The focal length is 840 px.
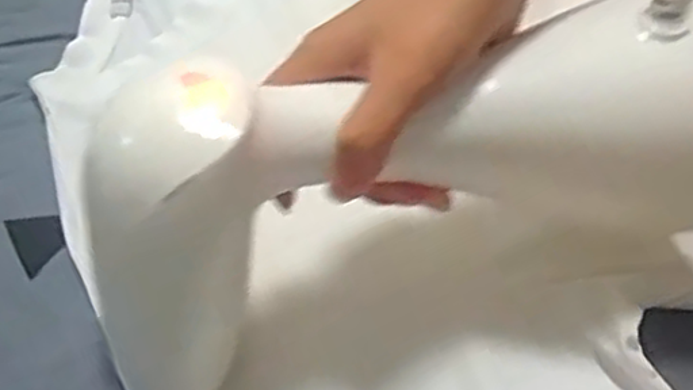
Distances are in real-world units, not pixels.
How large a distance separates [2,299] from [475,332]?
222 millimetres

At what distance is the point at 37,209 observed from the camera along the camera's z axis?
43.5 centimetres

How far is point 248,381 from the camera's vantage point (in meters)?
0.37

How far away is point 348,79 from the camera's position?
31.9 cm

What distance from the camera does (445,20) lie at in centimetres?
30.1

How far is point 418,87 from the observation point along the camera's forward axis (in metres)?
0.30

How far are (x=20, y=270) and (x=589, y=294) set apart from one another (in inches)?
10.58

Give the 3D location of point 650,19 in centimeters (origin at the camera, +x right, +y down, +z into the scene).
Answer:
(11.7, -6.8, 32.1)

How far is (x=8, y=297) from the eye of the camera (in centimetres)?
40.0

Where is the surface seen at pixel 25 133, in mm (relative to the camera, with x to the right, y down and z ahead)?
(-182, -35, 471)

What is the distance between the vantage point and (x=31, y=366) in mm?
379

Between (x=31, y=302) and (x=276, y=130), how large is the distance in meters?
0.18

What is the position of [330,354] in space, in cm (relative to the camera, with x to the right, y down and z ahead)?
(-0.7, 7.1, 38.0)

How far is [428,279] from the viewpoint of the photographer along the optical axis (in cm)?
40.1

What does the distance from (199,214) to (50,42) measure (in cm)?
27.8

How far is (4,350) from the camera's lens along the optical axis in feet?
1.26

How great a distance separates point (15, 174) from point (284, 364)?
18.9 centimetres

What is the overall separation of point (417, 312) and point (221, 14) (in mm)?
245
